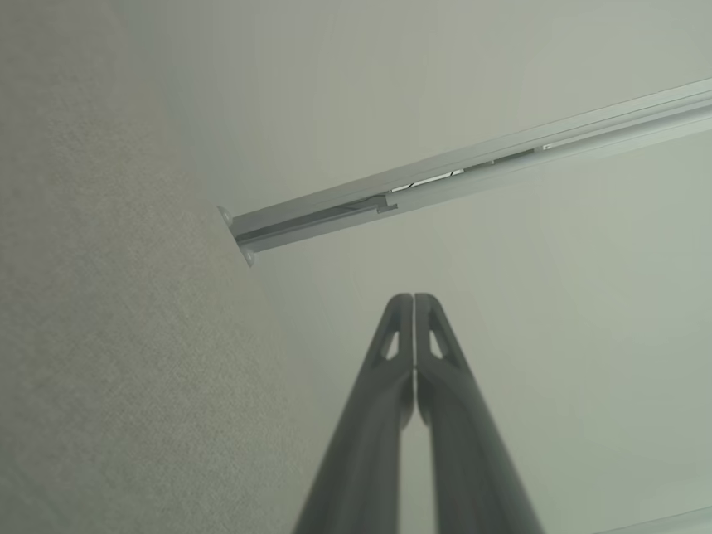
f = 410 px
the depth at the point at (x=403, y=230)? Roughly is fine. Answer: I'd estimate 693 mm.
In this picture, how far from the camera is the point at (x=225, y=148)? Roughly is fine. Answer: About 651 mm from the camera.
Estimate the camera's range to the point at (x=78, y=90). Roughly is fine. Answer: Its depth is about 259 mm.
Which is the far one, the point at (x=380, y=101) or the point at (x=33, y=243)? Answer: The point at (x=380, y=101).
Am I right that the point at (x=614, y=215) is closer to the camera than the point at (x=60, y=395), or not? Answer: No
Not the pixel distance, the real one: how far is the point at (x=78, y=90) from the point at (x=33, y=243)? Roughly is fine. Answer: roughly 111 mm
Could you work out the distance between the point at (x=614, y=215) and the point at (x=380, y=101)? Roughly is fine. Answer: Just about 437 mm.
